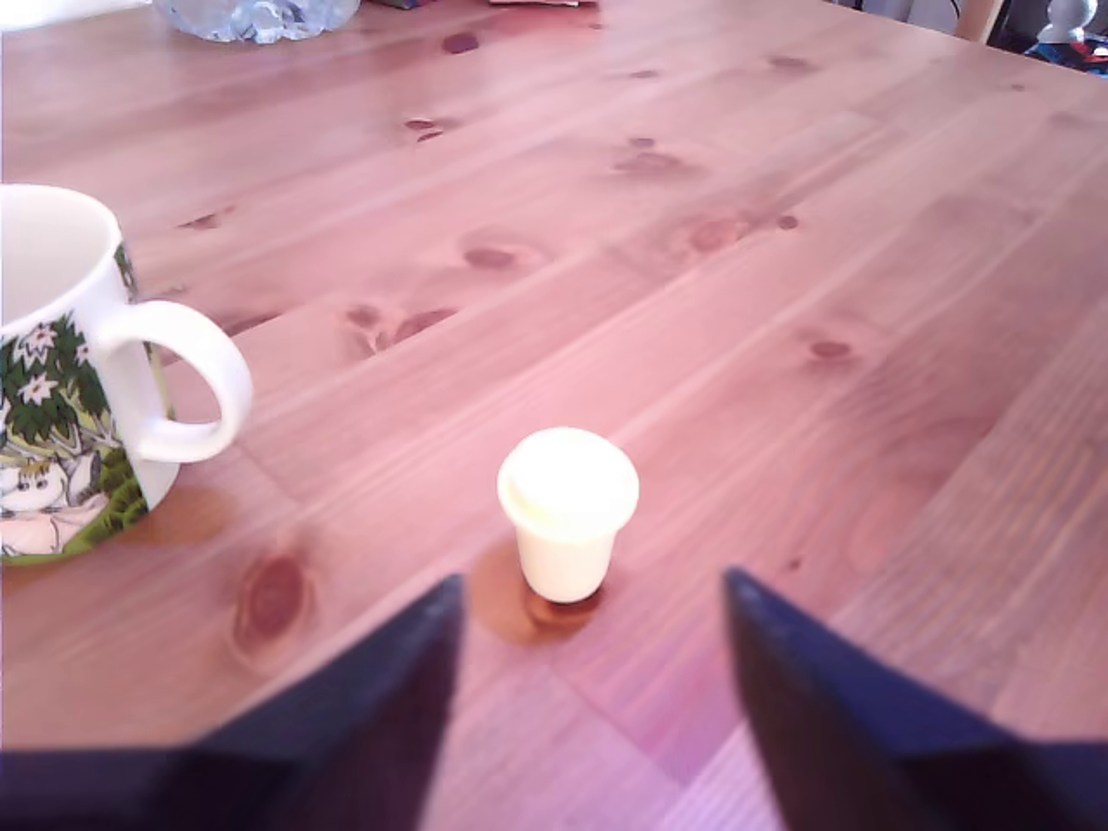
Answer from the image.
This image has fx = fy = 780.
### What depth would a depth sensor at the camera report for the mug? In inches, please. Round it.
~8 inches

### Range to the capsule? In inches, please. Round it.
~8 inches

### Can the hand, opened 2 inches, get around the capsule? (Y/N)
Y

